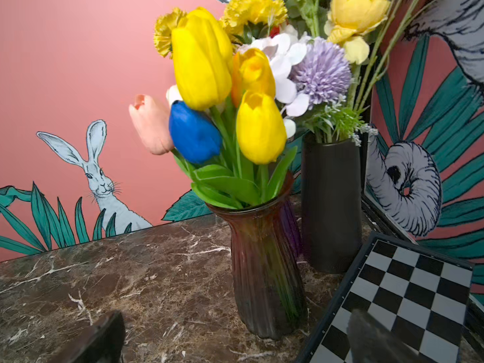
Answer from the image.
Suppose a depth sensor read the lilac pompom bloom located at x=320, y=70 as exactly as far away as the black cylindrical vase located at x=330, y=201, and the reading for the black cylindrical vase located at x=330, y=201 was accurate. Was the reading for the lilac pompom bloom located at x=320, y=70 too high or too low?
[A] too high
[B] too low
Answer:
A
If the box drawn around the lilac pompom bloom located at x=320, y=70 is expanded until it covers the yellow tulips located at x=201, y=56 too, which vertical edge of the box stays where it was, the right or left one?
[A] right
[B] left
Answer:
A
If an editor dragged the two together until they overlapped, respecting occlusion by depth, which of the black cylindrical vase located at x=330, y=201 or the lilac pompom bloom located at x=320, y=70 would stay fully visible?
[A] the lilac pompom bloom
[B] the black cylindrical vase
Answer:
A
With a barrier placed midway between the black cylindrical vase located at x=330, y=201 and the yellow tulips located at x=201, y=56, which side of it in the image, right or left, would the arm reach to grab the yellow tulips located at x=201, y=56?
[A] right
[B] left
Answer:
B
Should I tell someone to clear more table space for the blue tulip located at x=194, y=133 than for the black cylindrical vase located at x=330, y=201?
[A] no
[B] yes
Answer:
A
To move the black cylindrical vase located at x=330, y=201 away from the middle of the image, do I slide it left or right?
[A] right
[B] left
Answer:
A
